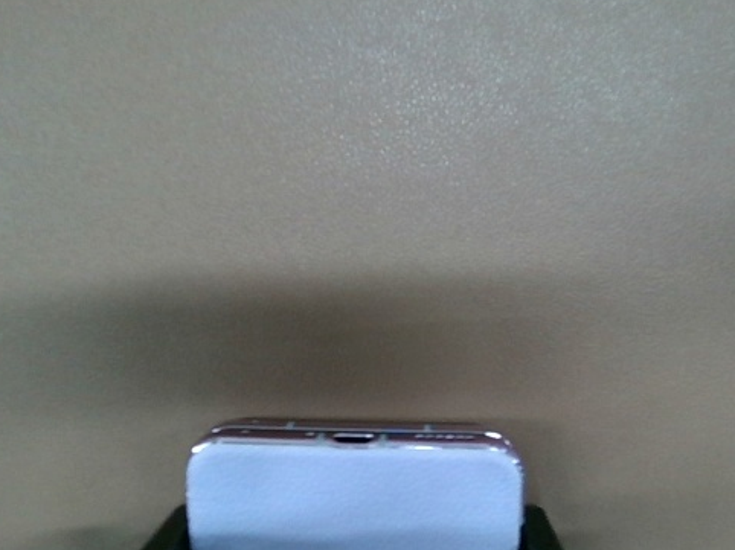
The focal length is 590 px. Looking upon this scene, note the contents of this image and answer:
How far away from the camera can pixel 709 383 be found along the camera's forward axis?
0.422ft

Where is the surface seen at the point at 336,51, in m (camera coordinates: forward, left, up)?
(0.123, 0.006, 0.046)

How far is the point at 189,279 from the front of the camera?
0.130 metres

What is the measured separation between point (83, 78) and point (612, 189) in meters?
0.113

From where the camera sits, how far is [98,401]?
135 mm

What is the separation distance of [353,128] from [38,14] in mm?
67

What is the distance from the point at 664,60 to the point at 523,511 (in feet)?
0.346

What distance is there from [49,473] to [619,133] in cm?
14.8

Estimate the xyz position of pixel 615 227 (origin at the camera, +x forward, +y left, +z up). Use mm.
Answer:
(125, -53, 10)

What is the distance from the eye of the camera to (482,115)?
0.405 feet

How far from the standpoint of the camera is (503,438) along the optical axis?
131mm

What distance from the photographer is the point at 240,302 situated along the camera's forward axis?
13.1cm

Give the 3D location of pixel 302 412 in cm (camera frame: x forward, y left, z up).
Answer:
(13.6, 1.5, -3.2)

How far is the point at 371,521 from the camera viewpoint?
5.02 inches

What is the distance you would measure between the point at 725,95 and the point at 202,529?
14.7 cm

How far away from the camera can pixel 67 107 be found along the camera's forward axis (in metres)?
0.127

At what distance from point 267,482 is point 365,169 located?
0.071 m

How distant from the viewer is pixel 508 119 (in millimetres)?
123
